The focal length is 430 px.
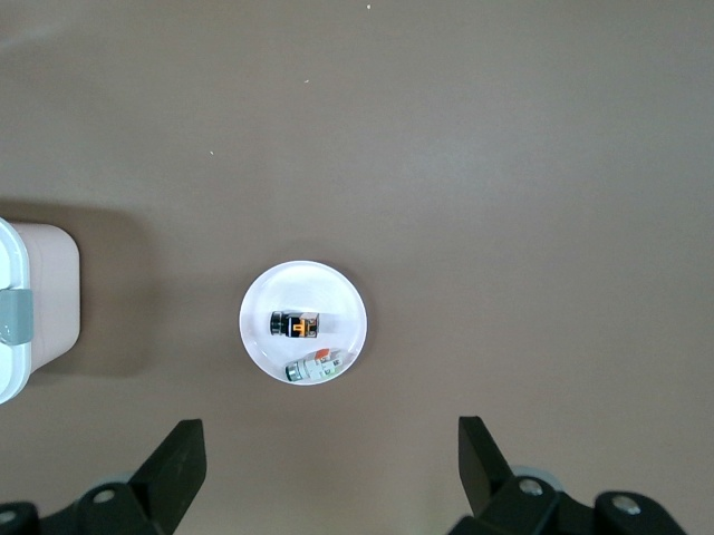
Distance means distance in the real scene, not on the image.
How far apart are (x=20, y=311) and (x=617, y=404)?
803 mm

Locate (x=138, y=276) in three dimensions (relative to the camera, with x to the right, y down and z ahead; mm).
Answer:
(-329, 11, 642)

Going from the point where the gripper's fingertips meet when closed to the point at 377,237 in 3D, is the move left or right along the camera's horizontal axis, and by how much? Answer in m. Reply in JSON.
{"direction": "right", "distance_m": 0.037}

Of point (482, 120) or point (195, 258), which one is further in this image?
point (195, 258)

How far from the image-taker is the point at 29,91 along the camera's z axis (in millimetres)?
612

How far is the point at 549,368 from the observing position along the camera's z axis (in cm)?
63.7

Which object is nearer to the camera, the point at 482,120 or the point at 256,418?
the point at 482,120

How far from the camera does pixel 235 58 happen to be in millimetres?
596

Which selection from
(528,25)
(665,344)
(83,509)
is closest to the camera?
(83,509)

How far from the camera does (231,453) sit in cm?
67.3

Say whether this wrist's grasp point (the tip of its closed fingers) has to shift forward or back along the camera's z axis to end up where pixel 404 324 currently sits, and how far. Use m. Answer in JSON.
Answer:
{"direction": "forward", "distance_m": 0.473}

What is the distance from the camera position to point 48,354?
0.57m

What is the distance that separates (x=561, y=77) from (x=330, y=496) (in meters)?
0.70

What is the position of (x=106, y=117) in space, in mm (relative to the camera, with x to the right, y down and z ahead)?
(-362, -218, 613)

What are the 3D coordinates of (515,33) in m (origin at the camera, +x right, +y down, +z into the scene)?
(0.212, -0.319, 0.579)

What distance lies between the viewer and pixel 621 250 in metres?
0.61

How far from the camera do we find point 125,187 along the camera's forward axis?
62.5cm

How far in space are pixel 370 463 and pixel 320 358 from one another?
19.4cm

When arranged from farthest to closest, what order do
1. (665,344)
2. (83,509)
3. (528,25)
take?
(665,344)
(528,25)
(83,509)

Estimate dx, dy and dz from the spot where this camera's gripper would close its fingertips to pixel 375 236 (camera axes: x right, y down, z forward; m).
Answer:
(0.034, -0.106, 0.457)

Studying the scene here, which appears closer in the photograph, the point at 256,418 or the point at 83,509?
the point at 83,509

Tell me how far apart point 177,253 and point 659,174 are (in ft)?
2.28

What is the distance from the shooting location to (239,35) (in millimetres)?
592

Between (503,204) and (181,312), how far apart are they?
0.50 meters

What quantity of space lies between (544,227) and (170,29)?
0.59 metres

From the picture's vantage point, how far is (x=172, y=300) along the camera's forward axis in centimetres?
64.5

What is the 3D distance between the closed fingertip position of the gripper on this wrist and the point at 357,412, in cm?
51.8
